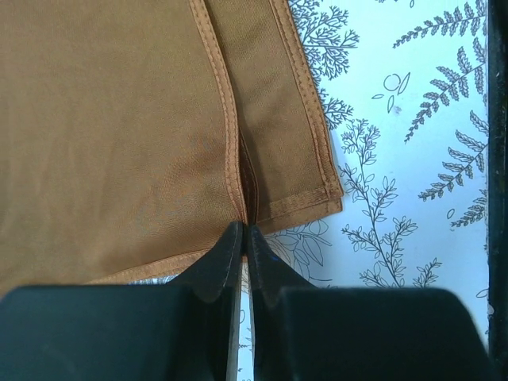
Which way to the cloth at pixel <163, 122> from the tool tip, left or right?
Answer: Left
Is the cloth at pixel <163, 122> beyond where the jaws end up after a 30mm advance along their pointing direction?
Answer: Yes
